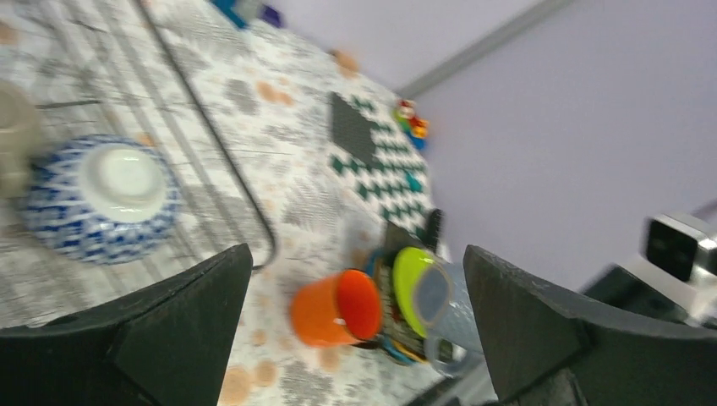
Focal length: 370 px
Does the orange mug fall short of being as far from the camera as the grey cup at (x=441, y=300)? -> no
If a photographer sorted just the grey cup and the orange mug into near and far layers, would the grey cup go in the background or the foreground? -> the foreground
